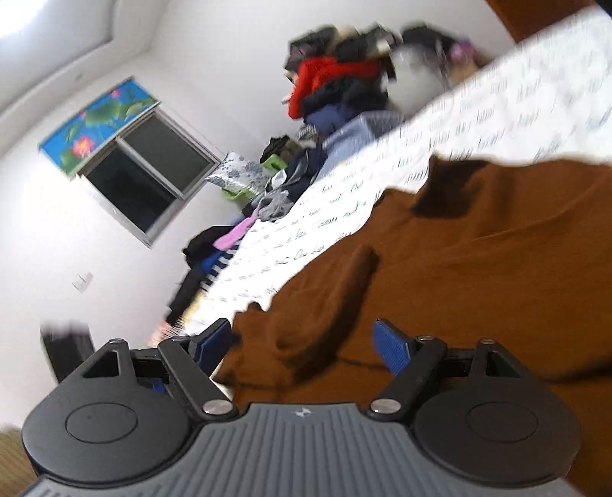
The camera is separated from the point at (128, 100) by 2.220 m.
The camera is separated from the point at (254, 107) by 2.595 m.
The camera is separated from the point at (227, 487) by 0.034 m.
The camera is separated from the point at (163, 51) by 2.338 m.
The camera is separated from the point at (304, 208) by 0.639 m.
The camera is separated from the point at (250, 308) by 0.402 m.
